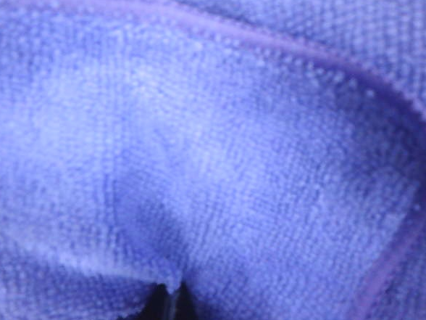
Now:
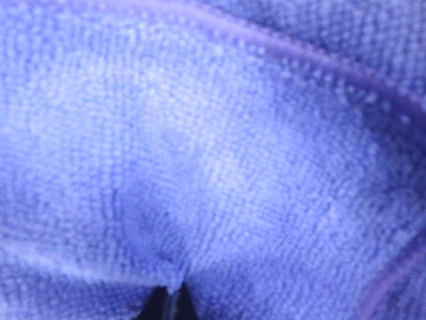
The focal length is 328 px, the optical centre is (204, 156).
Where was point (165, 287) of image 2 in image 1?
moved
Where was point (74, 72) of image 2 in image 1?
moved
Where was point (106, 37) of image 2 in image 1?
moved
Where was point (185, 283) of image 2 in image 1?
moved
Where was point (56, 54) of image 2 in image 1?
moved
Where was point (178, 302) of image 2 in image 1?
on the gripper
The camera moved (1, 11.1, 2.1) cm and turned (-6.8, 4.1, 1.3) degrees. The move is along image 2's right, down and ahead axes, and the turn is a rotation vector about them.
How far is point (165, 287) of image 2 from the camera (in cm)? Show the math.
Match in image 1: it moved, so can't triangulate
Depth ≈ 9.0 cm
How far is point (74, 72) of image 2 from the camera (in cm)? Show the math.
Match in image 1: it moved, so can't triangulate
Depth ≈ 8.6 cm
